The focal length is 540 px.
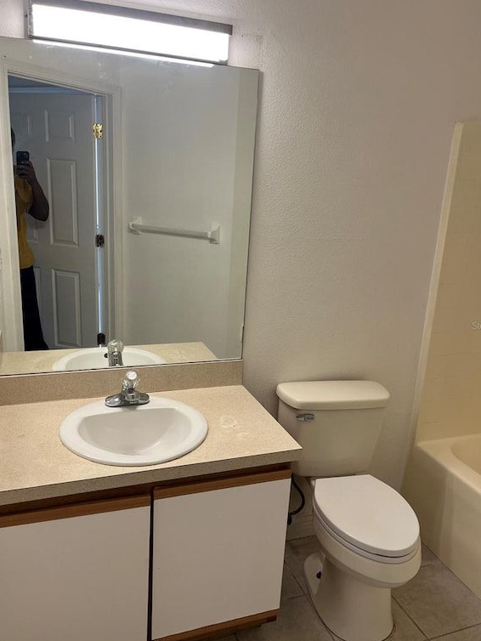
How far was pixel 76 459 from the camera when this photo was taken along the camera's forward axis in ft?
4.64

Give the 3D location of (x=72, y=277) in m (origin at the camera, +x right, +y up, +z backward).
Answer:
(-0.53, 0.13, -1.71)

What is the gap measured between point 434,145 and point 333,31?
1.85ft

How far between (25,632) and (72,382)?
0.71m

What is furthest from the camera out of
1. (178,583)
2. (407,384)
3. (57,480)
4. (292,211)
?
(407,384)

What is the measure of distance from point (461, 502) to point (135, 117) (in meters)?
1.82

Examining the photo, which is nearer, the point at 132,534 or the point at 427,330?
the point at 132,534

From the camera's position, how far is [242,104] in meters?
1.77

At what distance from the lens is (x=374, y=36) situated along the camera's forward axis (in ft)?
6.03

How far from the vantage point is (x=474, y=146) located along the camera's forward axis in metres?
2.07

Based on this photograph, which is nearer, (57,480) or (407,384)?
(57,480)

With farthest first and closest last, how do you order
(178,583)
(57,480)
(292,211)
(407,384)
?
(407,384)
(292,211)
(178,583)
(57,480)

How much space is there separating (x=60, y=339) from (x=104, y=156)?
1.94 ft

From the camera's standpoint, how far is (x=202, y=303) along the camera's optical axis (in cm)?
191

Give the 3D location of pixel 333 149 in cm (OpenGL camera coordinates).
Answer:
(32, 60, -190)

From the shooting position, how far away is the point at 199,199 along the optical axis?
5.97ft

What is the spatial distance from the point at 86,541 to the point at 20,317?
0.70m

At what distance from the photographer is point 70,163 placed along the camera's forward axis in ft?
5.33

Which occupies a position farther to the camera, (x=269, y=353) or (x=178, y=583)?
(x=269, y=353)

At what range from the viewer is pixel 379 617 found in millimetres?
1826

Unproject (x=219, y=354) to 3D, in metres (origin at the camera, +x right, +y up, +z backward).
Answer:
(-0.07, -0.12, -1.95)

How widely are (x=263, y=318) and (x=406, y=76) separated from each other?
3.25 ft

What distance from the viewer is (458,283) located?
2.22 m
